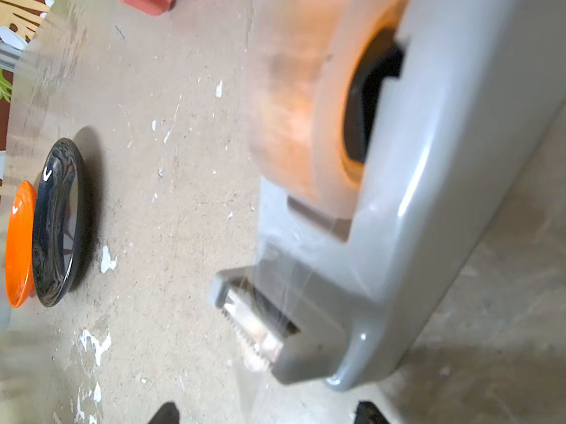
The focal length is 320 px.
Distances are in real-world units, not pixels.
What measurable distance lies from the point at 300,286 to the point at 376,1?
6.7 cm

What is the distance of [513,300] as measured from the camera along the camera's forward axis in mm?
86

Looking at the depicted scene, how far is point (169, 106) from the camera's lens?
0.702 feet

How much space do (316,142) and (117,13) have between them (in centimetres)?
32.1

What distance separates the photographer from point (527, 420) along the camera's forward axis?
0.08 m

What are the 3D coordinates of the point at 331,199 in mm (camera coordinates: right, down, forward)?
(10, -2, 73)

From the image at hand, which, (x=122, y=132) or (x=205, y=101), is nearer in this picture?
(x=205, y=101)

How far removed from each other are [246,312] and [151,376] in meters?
0.14

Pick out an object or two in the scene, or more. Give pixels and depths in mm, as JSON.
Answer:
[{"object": "grey tape dispenser", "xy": [430, 173], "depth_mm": 64}]

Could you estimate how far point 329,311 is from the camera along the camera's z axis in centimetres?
8.9

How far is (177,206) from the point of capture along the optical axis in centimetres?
19.4

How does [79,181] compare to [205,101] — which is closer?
[205,101]

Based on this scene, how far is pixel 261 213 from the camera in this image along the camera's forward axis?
10.5 centimetres

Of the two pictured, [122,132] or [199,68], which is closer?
[199,68]

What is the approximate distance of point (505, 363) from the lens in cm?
8.5

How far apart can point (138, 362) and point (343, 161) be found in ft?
0.66

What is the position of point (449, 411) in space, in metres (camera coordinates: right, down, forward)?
(0.047, 0.053, 0.091)

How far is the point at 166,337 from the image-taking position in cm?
18.6
